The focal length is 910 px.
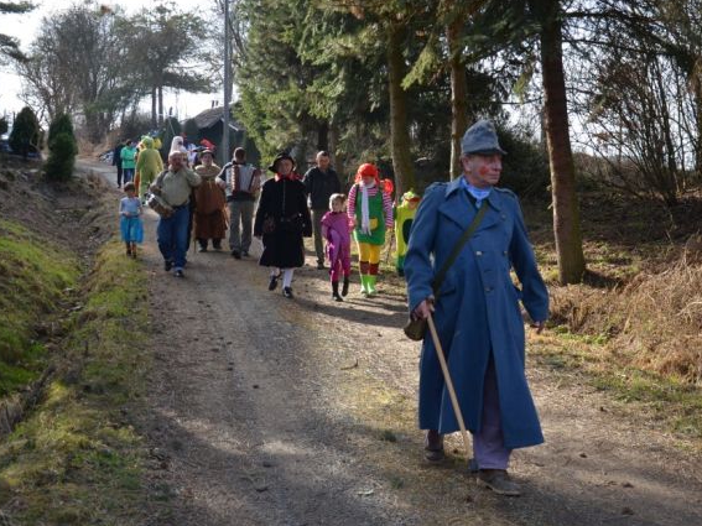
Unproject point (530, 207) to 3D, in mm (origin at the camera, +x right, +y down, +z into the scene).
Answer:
(3737, -1160, 18847)

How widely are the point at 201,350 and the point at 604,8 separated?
21.8ft

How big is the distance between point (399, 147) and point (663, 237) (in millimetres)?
5844

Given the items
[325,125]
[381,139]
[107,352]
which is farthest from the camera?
[325,125]

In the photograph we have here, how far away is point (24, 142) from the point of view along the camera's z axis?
1291 inches

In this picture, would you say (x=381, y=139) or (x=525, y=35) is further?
(x=381, y=139)

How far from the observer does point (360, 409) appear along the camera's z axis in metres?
7.54

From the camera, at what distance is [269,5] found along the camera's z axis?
25.1 metres

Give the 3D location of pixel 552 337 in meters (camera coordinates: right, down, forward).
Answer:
(2.33, 0.86, 10.43)

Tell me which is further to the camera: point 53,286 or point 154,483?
point 53,286

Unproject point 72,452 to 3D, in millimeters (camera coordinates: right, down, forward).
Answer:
(-1777, 1209, 5885)

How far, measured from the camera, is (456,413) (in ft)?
18.0

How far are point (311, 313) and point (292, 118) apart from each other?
1465cm

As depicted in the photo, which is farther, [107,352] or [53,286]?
[53,286]

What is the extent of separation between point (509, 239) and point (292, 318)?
604 cm

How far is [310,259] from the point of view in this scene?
689 inches

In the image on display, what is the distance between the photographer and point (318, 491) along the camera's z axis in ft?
18.4

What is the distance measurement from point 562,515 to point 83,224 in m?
19.3

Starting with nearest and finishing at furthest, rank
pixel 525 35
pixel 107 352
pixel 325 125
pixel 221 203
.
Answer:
pixel 107 352, pixel 525 35, pixel 221 203, pixel 325 125

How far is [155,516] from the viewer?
203 inches

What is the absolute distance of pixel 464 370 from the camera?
5.56 metres

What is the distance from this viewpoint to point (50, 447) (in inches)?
236

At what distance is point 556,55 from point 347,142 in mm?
11054
